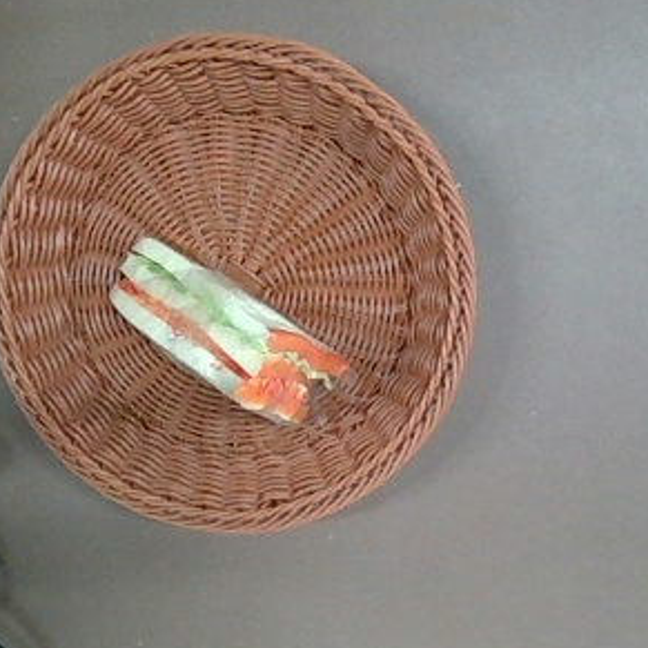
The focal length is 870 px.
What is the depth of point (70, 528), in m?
0.599
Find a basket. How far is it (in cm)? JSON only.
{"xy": [252, 152], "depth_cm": 53.4}
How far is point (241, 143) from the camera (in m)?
0.534
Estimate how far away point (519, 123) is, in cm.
53.9
